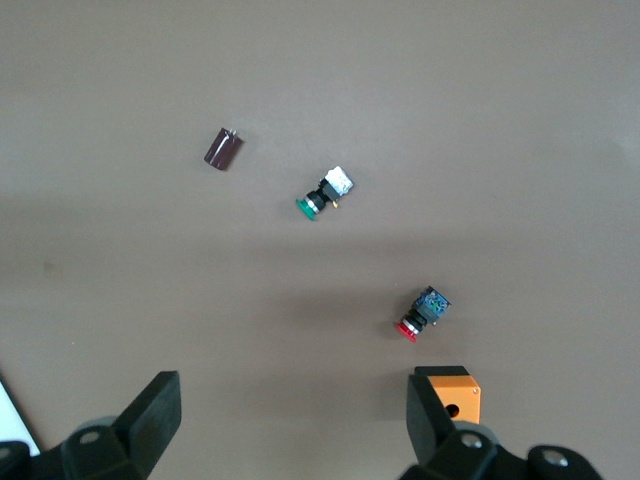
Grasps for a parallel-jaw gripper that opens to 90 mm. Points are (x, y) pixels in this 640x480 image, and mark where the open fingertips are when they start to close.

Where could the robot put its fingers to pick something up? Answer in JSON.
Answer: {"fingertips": [[401, 294], [442, 327]]}

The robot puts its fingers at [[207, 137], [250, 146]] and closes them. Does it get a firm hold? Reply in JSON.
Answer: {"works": true}

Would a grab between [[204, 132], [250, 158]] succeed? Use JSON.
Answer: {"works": true}

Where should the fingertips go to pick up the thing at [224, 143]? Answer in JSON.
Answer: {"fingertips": [[209, 140], [240, 160]]}

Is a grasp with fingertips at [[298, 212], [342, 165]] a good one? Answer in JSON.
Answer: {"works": true}

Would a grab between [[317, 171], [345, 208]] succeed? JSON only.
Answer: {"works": true}

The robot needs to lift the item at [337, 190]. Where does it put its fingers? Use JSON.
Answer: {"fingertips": [[312, 178], [340, 211]]}

